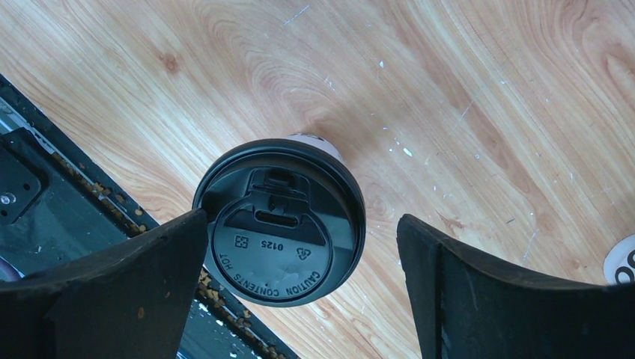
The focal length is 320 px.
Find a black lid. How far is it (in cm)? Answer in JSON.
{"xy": [281, 221], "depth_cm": 14.7}
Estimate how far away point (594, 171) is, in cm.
24.7
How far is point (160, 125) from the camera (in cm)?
26.5
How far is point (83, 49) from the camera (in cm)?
25.1
